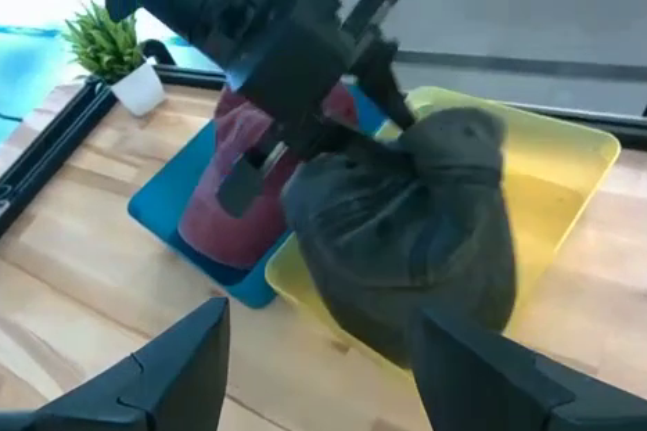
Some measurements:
What's the depth to the yellow bin at pixel (567, 161)? Tell me briefly.
Looks like 40.0 centimetres.
how far ahead along the gripper direction is the dark grey hat at pixel (426, 226)
Tell me briefly.
Approx. 15.6 centimetres.
In the approach direction, what's the distance between the fingertips and the maroon hat at pixel (234, 239)? Tell me briefly.
That'd be 32.0 centimetres.
how far sideways is the dark grey hat at pixel (426, 226) from the tool tip
Tell me briefly.
It's 7.1 centimetres to the right.
Which way to the yellow bin at pixel (567, 161) from the tool tip, left or right? Tell me briefly.
Pretty sure it's right.
